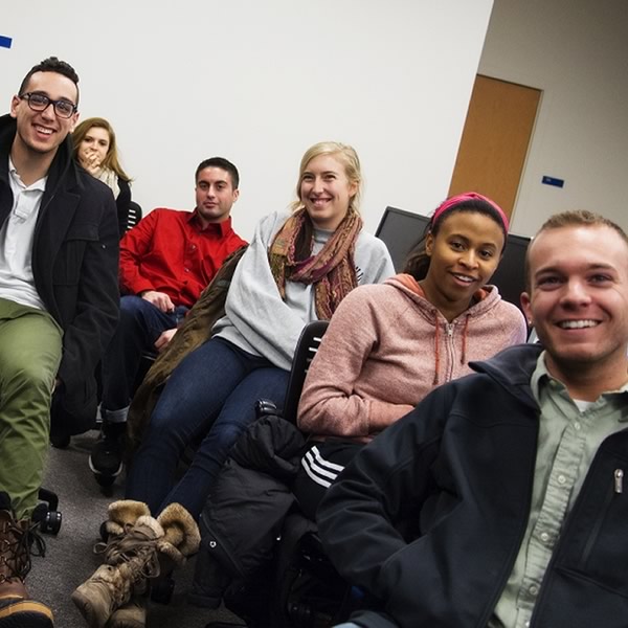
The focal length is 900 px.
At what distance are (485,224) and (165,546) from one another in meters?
1.10

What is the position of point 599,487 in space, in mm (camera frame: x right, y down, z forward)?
(392, 238, 1238)

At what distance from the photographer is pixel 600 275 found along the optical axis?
1344mm

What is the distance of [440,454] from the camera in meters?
1.39

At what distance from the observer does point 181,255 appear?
383cm

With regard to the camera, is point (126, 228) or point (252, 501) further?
point (126, 228)

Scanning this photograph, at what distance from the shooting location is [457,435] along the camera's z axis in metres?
1.38

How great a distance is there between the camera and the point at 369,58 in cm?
500

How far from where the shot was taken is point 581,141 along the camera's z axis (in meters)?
7.73

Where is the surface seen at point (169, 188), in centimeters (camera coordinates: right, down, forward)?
(-78, -67, 482)

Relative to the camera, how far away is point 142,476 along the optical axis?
2.52 m

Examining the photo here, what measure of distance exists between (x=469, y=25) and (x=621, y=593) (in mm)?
4413

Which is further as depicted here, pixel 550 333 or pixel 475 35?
pixel 475 35

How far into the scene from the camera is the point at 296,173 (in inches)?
197

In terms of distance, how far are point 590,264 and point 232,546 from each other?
981mm

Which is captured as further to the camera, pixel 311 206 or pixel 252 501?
pixel 311 206

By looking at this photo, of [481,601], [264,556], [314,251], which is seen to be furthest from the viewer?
[314,251]

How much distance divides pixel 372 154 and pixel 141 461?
2.97m

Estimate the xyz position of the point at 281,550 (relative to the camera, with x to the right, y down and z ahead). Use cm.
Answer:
(-7, 50, 189)

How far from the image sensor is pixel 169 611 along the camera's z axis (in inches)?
94.0

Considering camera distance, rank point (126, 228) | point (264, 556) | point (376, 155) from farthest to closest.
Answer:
point (376, 155) > point (126, 228) > point (264, 556)

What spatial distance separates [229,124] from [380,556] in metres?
3.84

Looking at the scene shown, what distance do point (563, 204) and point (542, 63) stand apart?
1.21 metres
